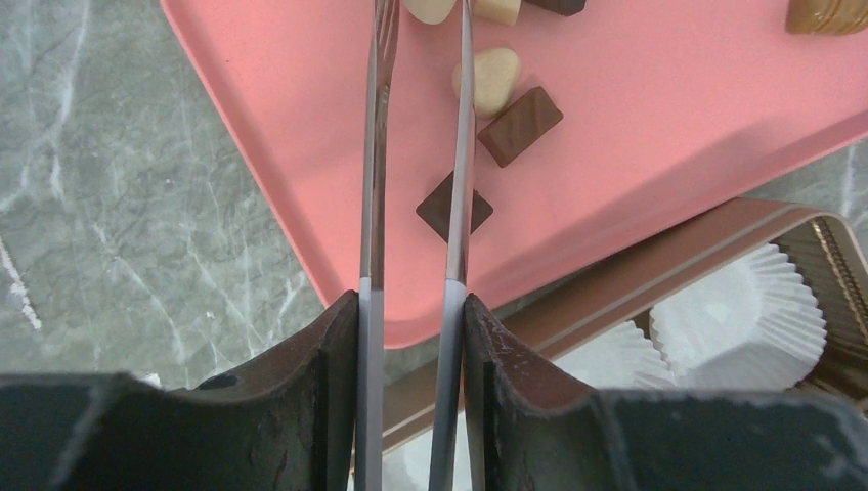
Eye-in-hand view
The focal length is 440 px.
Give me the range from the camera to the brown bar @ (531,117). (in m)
0.202 metres
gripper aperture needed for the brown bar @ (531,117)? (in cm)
2.0 centimetres
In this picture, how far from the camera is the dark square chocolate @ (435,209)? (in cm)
20.4 centimetres
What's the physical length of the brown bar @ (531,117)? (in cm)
3.6 centimetres
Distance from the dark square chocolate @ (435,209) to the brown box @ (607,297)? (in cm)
8.5 centimetres
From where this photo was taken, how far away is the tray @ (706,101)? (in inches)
8.3 inches
